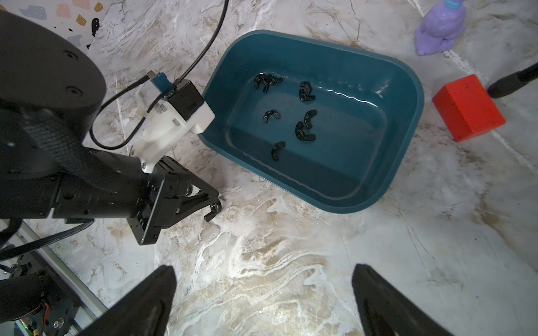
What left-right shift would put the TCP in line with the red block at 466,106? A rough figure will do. Right by 21 centimetres.
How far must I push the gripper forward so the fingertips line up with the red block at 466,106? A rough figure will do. 14 centimetres.
